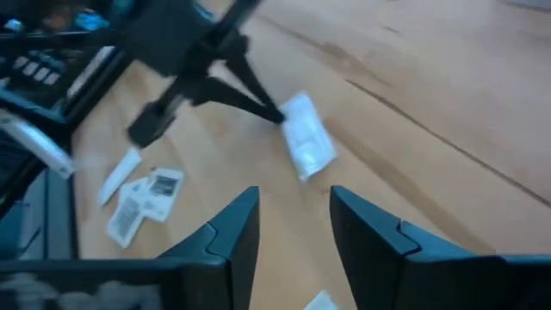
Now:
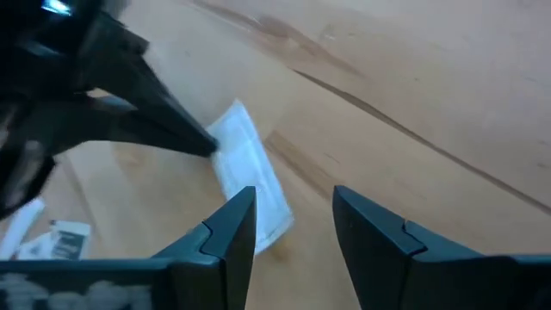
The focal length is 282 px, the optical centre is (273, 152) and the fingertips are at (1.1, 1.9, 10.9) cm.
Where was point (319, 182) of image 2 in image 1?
[359, 152]
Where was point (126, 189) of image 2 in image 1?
[212, 147]
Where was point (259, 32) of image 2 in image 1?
[323, 52]
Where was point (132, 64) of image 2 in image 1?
[238, 57]
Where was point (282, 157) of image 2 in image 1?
[335, 133]
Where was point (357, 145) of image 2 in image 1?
[386, 130]
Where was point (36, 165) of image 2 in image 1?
[166, 122]
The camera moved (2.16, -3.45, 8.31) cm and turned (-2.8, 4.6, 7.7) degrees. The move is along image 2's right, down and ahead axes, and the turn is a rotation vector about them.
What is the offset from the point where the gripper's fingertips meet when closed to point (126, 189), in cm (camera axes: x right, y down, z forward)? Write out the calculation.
Same point in image 1: (212, 147)
Lens distortion: small
Without the rotation = (212, 147) rotated by (2.8, -4.6, -7.7) degrees = (187, 143)
Disparity in x = 187 - 126 = 61 px
Pixels from centre = 187 - 273 = -86 px
Depth = (focal length * move right - pixels from centre * move ahead) / disparity = (282 * 2.16 - (-86) * 8.31) / 61 = (609.12 - (-714.66)) / 61 = 1323.78 / 61 = 21.7 cm
Right of the camera = (x - centre x) * depth / focal length = (126 - 273) * 21.7 / 282 = -11.3 cm
Down from the camera = (y - centre y) * depth / focal length = (189 - 152) * 21.7 / 282 = 2.8 cm
From the fingertips = (right, down, depth) - fingertips = (-11.3, 2.8, 21.7) - (1.1, 1.9, 10.9) = (-12.4, 0.9, 10.8) cm
Would closing now pinch that exact spot? no
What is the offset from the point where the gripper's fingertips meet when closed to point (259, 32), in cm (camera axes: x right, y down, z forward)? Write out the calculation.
Same point in image 1: (323, 52)
Lens distortion: small
Without the rotation = (323, 52) rotated by (2.8, -4.6, -7.7) degrees = (286, 33)
Disparity in x = 286 - 259 = 27 px
Pixels from centre = 286 - 273 = 13 px
Depth = (focal length * move right - pixels from centre * move ahead) / disparity = (282 * 2.16 - 13 * 8.31) / 27 = (609.12 - 108.03) / 27 = 501.09 / 27 = 18.6 cm
Right of the camera = (x - centre x) * depth / focal length = (259 - 273) * 18.6 / 282 = -0.9 cm
Down from the camera = (y - centre y) * depth / focal length = (32 - 152) * 18.6 / 282 = -7.9 cm
From the fingertips = (right, down, depth) - fingertips = (-0.9, -7.9, 18.6) - (1.1, 1.9, 10.9) = (-2.0, -9.8, 7.7) cm
Would closing now pinch that exact spot? no
